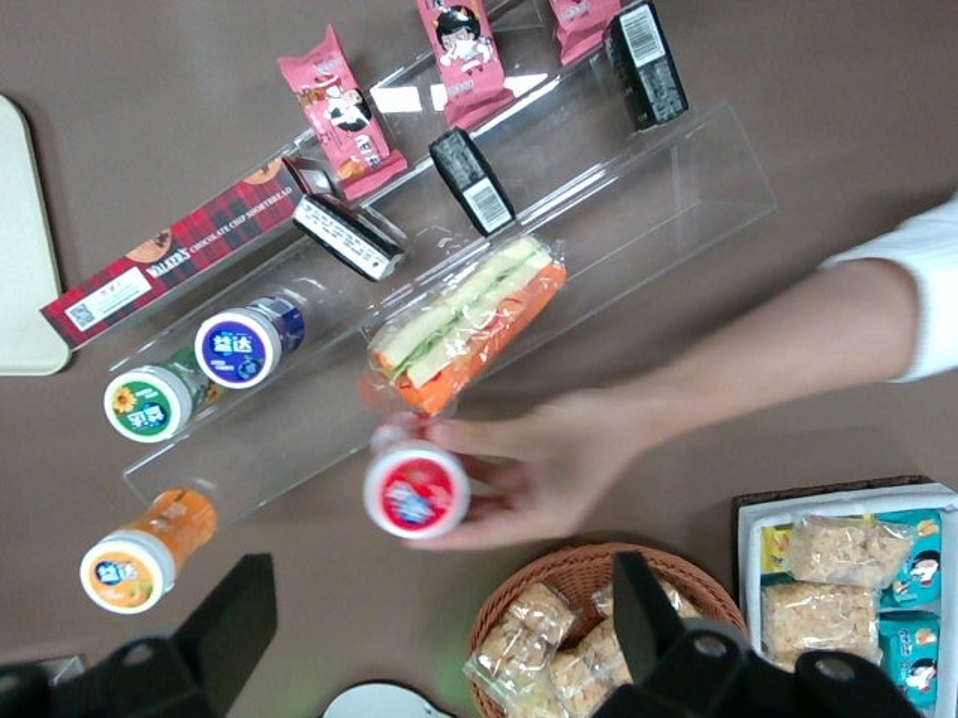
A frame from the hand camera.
- Cropping away the half of the image with the tartan biscuit box at (258, 205), which half would be kept, right or left?
- Right
- Is the pixel column number of the tartan biscuit box at (258, 205) lower than that of the image's centre column?
- Yes
